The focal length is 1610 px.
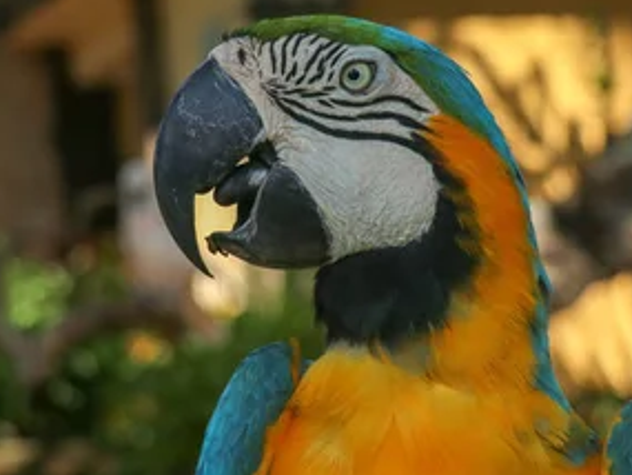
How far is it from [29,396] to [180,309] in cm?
147

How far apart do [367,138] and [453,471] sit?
31 centimetres

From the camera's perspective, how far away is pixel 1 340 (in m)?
4.03

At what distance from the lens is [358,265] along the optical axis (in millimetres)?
1496

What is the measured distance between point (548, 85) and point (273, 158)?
436 cm

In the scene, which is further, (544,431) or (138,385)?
(138,385)

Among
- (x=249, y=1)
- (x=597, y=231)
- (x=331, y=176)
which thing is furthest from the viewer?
(x=249, y=1)

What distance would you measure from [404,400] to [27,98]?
756cm

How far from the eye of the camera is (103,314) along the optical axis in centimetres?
405

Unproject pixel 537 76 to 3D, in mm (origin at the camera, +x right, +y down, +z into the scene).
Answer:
(785, -569, 5694)

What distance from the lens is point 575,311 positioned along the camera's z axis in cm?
571

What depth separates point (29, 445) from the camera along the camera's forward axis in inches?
214

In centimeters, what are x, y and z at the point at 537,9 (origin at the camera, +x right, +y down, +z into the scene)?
(79, -81, 572)

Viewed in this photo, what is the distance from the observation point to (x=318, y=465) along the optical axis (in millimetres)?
1542

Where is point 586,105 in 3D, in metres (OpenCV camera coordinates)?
(0.96, -0.47, 5.75)

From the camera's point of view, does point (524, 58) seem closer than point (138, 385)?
No

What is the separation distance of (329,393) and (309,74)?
0.31 meters

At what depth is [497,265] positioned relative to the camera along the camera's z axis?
1.52 metres

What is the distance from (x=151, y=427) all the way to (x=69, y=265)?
11.2ft

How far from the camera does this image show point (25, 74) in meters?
8.82

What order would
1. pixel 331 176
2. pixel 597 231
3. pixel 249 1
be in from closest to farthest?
pixel 331 176, pixel 597 231, pixel 249 1

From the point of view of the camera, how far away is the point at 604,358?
5.79 m

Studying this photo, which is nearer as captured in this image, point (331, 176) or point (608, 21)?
point (331, 176)
